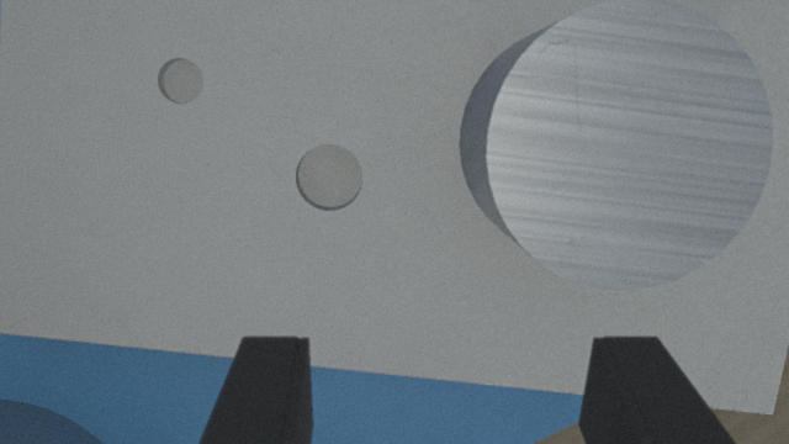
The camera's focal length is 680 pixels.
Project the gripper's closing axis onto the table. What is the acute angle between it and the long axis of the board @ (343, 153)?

7 degrees

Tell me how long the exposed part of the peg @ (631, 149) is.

1.4 inches

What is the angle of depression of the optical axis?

81 degrees

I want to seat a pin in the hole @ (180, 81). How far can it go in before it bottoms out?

0.2 inches

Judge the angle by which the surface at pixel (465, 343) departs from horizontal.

0 degrees

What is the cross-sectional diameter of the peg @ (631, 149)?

2.0 inches

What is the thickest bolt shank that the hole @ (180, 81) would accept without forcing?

0.4 inches

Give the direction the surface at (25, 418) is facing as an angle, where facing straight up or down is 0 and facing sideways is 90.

86 degrees

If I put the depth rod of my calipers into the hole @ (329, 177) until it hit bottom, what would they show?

0.3 inches

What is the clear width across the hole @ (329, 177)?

0.6 inches

